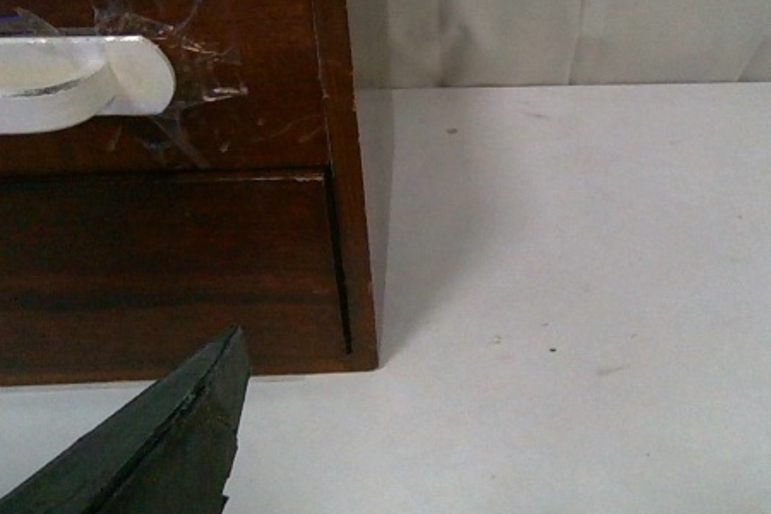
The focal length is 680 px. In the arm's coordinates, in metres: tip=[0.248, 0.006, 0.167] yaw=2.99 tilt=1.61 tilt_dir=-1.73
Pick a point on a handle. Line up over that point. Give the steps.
Handle: pixel (105, 81)
Going straight down, the gripper lands: below the image
Gap right in the image ≈ -0.132 m
Gap up in the image ≈ 0.151 m
Image right, in the arm's axes = (cos(yaw), sin(yaw)) = (cos(2.99), sin(2.99)) = (-0.989, 0.151)
Image up, in the arm's axes = (-sin(yaw), cos(yaw)) = (-0.151, -0.989)
Move = gap right · image right + gap up · image up = -0.132 · (-0.989, 0.151) + 0.151 · (-0.151, -0.989) = (0.108, -0.169) m
New position = tip + move = (0.248, 0.006) + (0.108, -0.169) = (0.356, -0.163) m
Length of the move = √(0.108² + (-0.169)²) = 0.201 m
Lined up before the move (within 0.02 m)? 0.201 ≥ 0.02, so no
